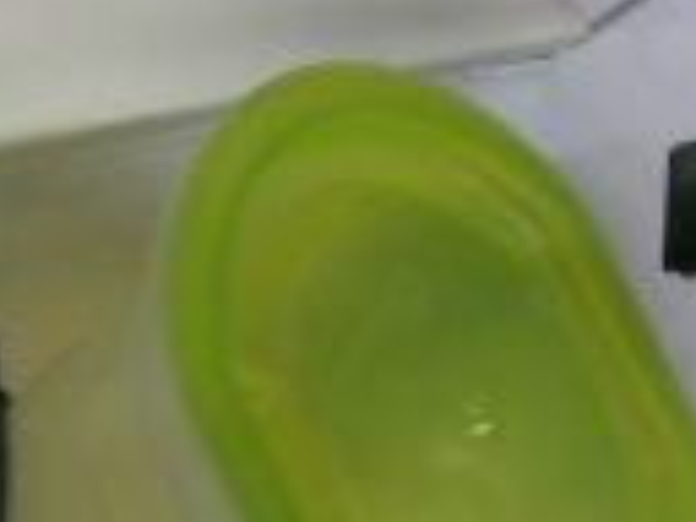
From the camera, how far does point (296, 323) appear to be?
0.482 ft

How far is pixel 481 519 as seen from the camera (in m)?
0.155

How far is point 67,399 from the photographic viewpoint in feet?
0.601

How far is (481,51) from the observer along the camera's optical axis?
303 millimetres

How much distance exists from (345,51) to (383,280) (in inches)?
4.28

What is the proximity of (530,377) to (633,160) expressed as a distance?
0.213 m

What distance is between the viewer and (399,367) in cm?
15.8

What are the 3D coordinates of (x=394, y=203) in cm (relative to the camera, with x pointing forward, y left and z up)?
(16.9, -0.6, 0.8)

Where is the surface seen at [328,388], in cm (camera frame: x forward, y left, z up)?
(14.7, 0.3, -1.6)

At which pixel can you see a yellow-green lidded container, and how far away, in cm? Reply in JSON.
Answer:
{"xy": [443, 448], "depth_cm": 15.7}

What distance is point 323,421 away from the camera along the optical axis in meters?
0.144

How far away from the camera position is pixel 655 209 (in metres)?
0.368

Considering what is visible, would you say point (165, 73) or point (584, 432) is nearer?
point (584, 432)

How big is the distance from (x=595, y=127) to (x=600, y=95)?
0.017 meters

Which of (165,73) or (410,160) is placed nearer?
(410,160)

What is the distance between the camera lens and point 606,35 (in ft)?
1.306

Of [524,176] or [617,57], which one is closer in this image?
[524,176]

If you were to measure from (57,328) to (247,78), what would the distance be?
0.223 feet
